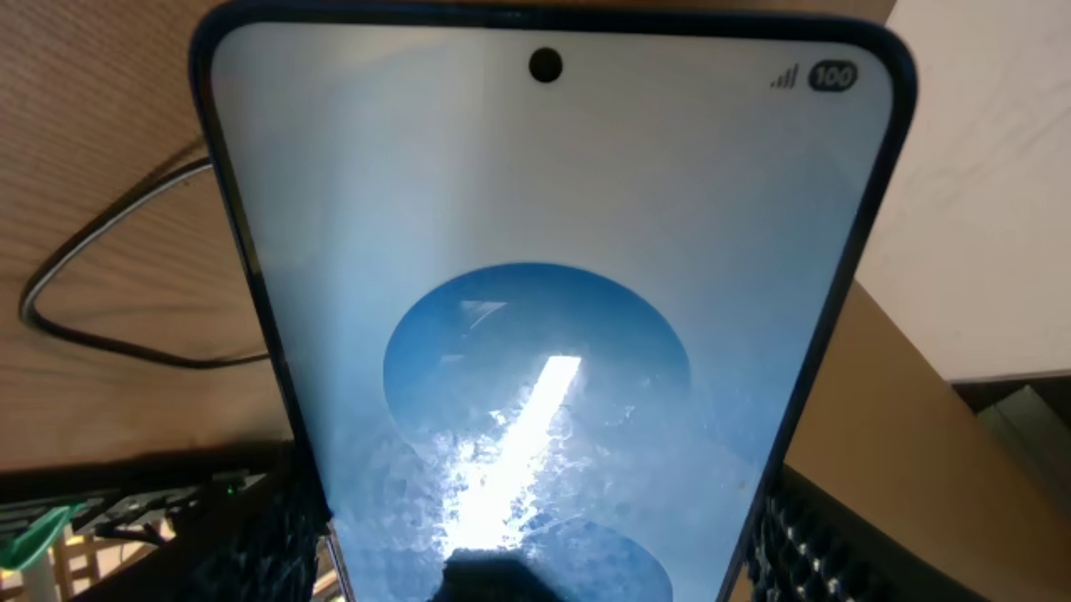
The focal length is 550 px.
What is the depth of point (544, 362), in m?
0.075
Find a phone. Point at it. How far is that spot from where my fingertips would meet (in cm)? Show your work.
Where the fingertips would meet: pixel (534, 494), depth ≈ 9.5 cm
Phone: pixel (553, 193), depth ≈ 6.4 cm
Ahead = object depth - fingertip depth = 6.4 - 9.5 = -3.1 cm
Right of the fingertips ≈ 0.2 cm
Down from the fingertips ≈ -4.6 cm
Distance = sqrt(ahead^2 + right^2 + down^2) = sqrt((-3.1)^2 + 0.2^2 + (-4.6)^2) = 5.6 cm
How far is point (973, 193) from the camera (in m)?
0.563
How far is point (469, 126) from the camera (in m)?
0.061
